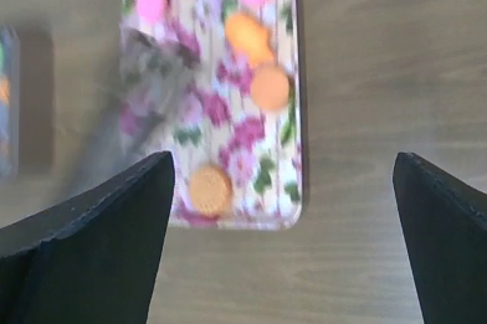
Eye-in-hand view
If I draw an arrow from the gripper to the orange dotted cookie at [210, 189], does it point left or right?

Left.

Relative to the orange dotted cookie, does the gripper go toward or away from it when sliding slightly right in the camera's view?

Away from.

